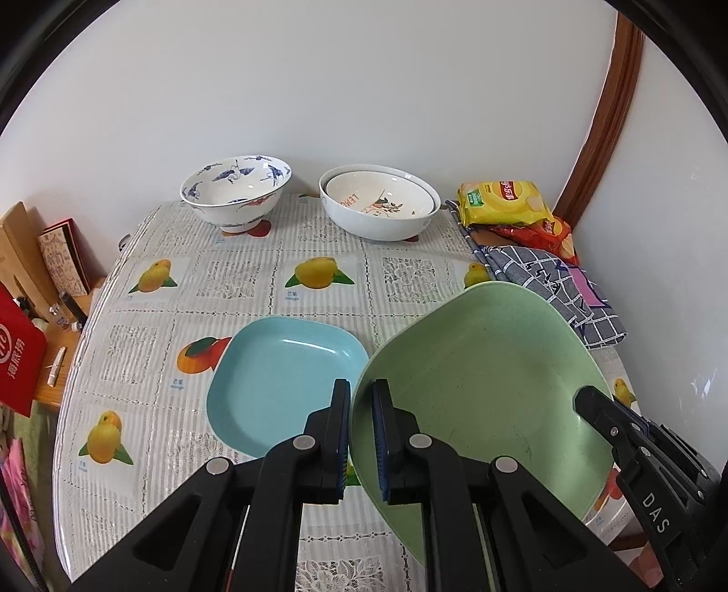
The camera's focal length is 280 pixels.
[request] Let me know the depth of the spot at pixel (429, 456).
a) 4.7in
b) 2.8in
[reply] b
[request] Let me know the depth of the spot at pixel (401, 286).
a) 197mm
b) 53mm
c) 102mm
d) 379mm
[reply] d
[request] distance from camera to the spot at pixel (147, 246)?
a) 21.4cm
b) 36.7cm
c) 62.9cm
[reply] b
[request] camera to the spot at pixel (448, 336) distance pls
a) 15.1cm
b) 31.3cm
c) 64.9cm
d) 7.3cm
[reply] a
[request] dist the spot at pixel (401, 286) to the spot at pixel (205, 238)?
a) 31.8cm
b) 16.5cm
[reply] a
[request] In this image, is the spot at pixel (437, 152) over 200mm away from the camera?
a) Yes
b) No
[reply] a
